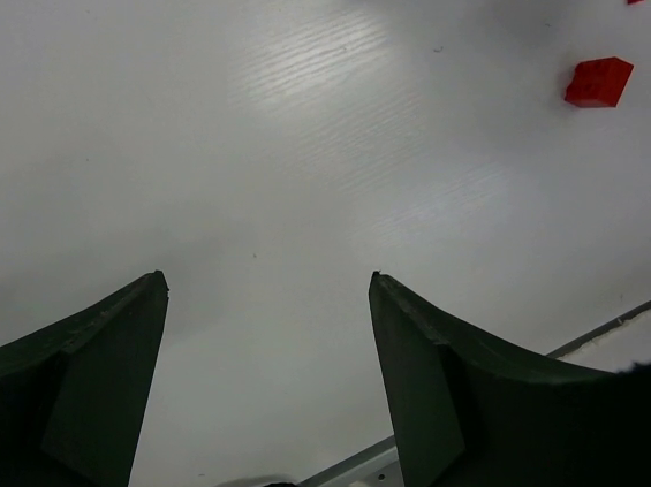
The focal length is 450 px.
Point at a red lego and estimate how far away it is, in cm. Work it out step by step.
Location: (600, 78)
Edges: (575, 72), (622, 92)
Span in pixels = sqrt((622 - 575)^2 + (92 - 72)^2) = 51 px
Real span ≈ 3.7 cm
Distance from the camera = focal length * real span / span in pixels = 450 * 3.7 / 51 = 32.6 cm
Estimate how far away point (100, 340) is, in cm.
9.9
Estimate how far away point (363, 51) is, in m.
0.319
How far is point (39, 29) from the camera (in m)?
0.280
